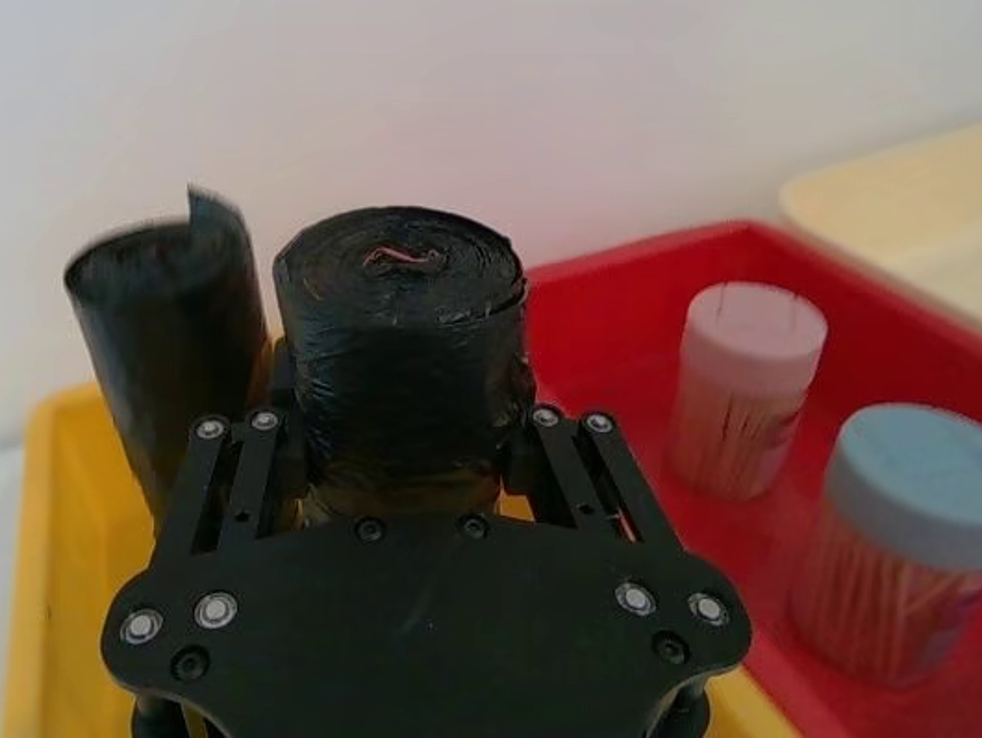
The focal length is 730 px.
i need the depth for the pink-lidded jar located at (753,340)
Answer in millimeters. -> Approximately 275 mm.
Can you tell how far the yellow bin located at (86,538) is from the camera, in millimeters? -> I'd estimate 287 mm.
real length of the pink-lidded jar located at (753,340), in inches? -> 3.6 in or so.
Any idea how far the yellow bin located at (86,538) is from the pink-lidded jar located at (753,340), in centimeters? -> That's roughly 26.9 cm.
